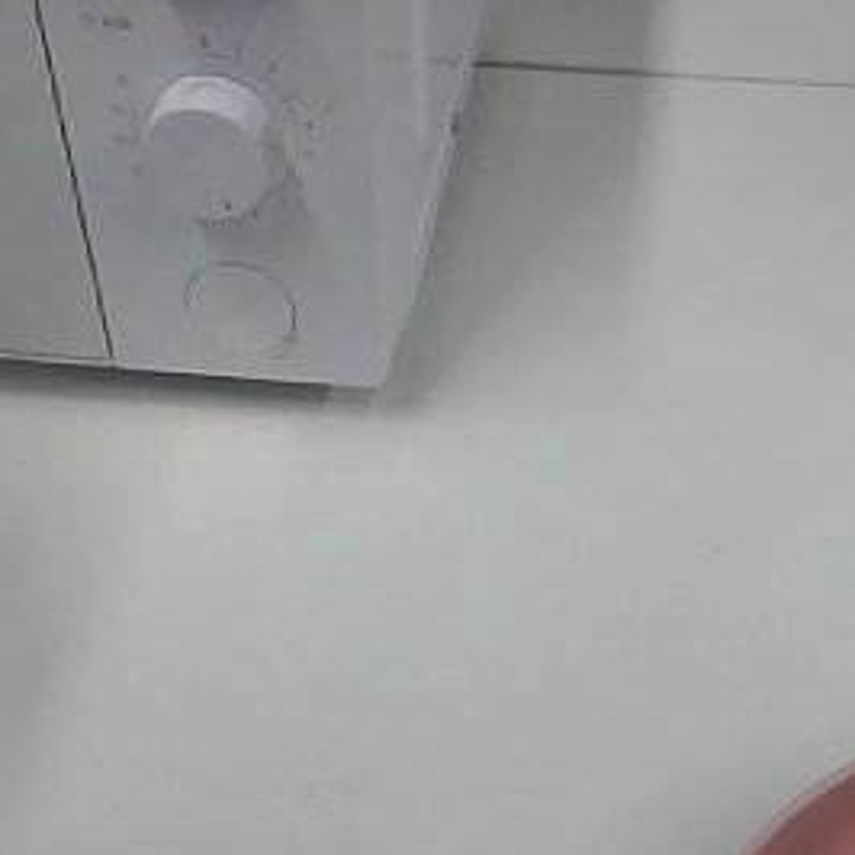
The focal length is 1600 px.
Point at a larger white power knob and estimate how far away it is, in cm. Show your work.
Position in the image: (216, 159)
Opposite edges: (159, 97), (262, 199)
Span in the image = sqrt((262 - 159)**2 + (199 - 97)**2) = 145 px
Physical span ~ 3.9 cm
Depth = focal length * physical span / span in the image = 1600 * 3.9 / 145 = 43.0 cm
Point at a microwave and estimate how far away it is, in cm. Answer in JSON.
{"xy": [101, 117], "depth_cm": 46.4}
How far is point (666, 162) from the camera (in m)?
0.64
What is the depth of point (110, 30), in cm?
44.3
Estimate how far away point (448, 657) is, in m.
0.46
